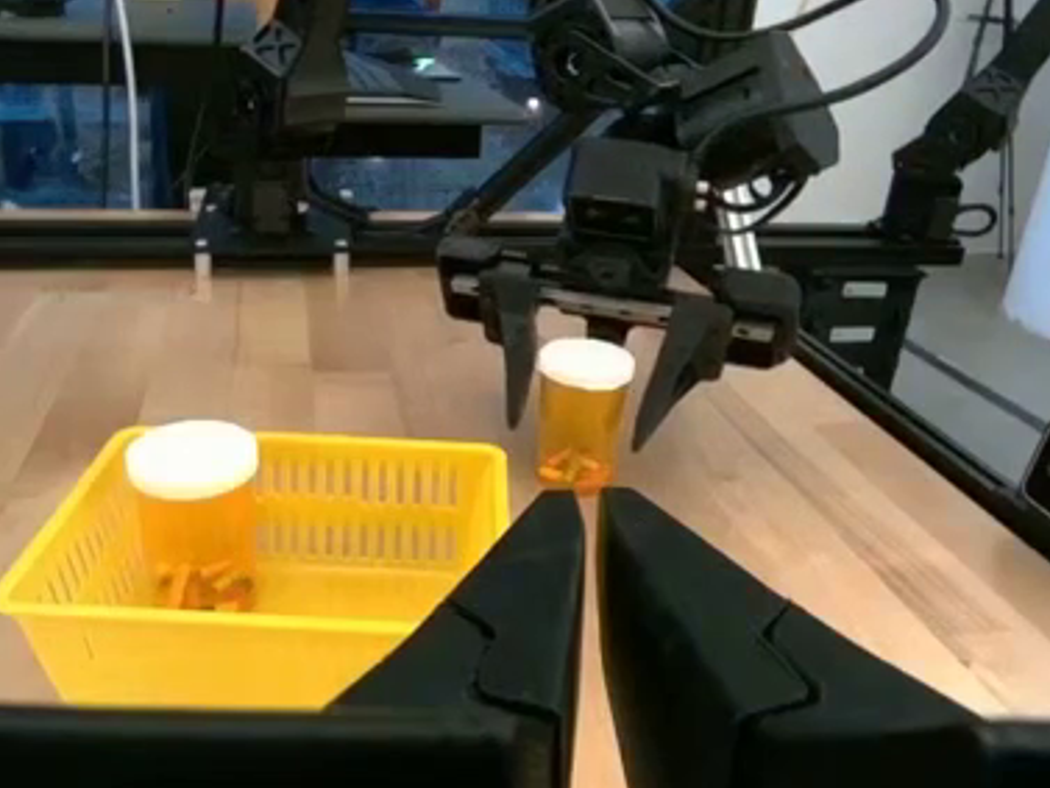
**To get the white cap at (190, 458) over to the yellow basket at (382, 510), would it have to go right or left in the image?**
Right.

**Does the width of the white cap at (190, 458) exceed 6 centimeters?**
Nope.

